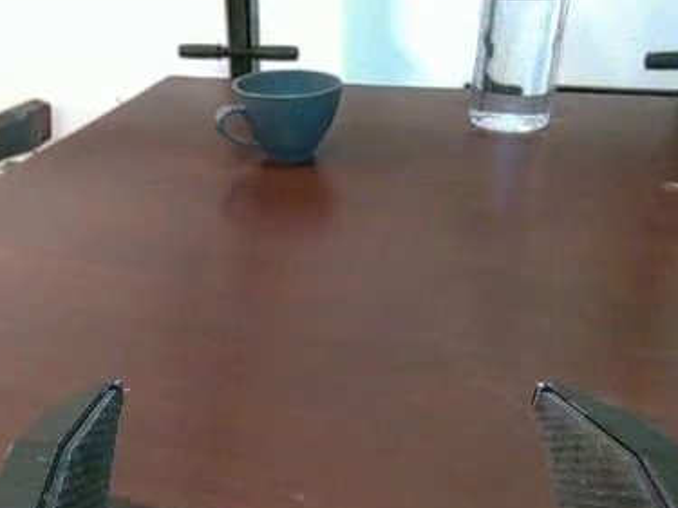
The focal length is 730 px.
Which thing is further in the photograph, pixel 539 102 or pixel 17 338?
pixel 539 102

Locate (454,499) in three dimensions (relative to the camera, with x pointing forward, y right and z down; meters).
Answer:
(0.294, 0.046, 0.098)

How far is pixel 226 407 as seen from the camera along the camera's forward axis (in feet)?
1.150

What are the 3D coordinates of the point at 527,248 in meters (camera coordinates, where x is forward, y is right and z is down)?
(0.509, 0.124, -0.003)

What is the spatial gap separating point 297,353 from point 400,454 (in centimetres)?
9.5

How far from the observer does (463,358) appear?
0.388 m

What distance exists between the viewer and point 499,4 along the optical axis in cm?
68.2

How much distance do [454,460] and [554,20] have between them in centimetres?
48.9

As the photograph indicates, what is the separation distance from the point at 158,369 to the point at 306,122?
31.7 cm

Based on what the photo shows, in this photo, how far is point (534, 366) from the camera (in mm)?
381

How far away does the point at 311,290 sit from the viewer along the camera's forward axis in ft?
1.500

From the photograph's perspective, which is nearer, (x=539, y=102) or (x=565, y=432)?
(x=565, y=432)

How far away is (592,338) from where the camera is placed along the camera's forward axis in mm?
405

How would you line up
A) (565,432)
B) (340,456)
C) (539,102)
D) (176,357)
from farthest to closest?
(539,102), (176,357), (340,456), (565,432)

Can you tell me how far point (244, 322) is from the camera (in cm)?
42.2

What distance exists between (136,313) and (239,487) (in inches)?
6.46

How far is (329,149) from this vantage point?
2.273 feet

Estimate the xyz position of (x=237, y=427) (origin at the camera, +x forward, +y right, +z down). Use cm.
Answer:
(33.8, -4.8, 8.2)

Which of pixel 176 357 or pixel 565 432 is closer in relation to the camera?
pixel 565 432

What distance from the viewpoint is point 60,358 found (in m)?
0.385

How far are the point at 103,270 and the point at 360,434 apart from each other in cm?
23.2

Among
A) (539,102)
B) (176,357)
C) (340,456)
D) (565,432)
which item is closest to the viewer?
(565,432)

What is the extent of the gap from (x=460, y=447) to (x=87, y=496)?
0.257 meters
